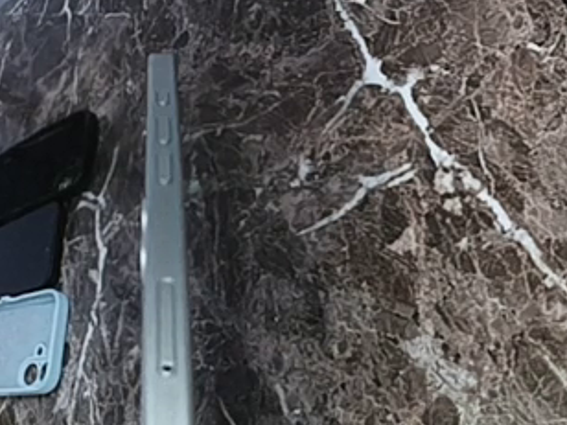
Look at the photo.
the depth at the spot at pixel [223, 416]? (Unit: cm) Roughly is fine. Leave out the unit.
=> 32
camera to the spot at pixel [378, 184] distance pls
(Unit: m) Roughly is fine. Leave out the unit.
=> 0.32
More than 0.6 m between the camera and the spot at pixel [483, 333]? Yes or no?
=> No.
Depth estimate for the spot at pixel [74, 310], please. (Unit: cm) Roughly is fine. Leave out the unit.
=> 42
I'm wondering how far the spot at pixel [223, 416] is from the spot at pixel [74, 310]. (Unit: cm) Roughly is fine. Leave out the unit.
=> 15
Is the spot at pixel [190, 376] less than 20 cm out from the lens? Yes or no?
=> Yes.
